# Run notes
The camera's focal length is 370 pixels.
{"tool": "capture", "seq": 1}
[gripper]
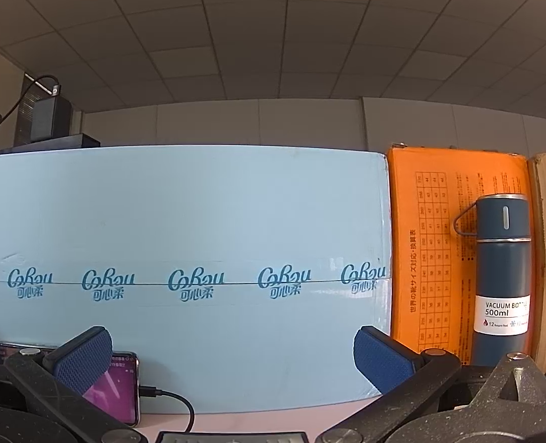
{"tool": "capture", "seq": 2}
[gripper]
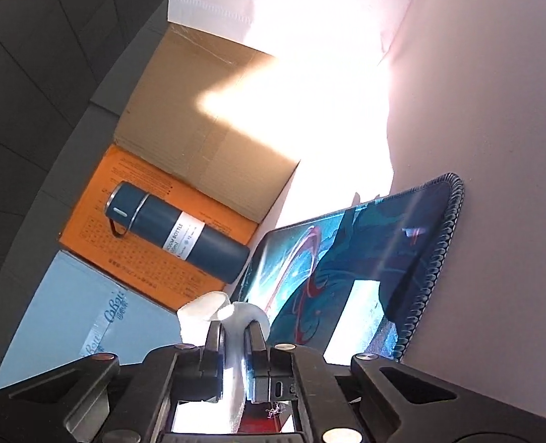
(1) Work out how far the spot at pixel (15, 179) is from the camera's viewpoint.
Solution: 309.5 cm
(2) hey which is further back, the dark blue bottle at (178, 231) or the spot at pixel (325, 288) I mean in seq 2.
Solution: the dark blue bottle at (178, 231)
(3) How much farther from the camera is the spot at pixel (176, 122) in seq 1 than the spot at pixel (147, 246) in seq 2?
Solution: 345.7 cm
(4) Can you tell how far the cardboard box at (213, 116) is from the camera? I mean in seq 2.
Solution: 54.3 cm
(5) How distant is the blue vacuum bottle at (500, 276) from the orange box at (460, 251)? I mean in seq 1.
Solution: 7.0 cm
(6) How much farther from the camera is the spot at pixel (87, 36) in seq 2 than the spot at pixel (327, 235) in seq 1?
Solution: 262.7 cm
